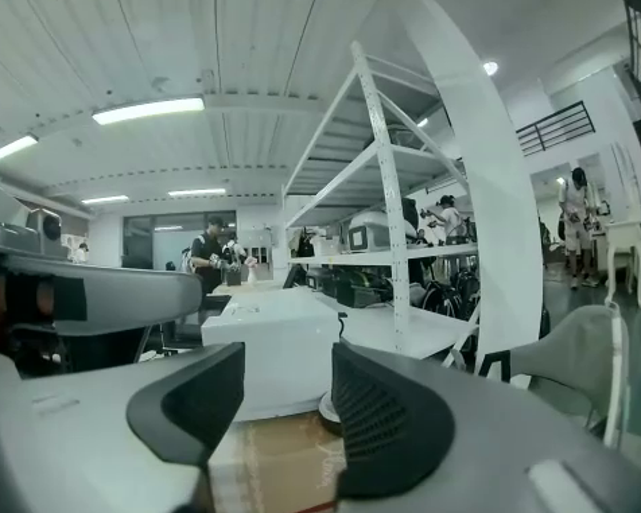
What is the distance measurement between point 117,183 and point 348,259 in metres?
4.788

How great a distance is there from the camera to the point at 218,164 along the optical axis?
326.2cm

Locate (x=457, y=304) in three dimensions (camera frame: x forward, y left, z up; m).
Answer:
(1.309, -0.960, -0.342)

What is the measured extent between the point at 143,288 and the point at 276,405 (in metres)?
0.454

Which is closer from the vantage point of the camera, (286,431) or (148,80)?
(286,431)

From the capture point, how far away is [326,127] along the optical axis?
3.727 feet

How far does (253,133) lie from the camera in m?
2.568

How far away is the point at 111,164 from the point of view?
2242mm

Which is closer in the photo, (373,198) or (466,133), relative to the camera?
(466,133)

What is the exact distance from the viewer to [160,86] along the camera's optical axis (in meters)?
1.019

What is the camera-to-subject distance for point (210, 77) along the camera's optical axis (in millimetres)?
1397

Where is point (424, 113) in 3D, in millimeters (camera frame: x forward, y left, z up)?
(1040, -666, 857)

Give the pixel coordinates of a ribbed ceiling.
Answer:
(241,24)

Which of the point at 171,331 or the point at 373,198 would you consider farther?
the point at 373,198

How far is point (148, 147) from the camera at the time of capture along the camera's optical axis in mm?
2194

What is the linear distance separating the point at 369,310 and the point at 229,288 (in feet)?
4.540

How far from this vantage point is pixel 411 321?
3.764 feet

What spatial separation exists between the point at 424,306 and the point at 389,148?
3.975 feet
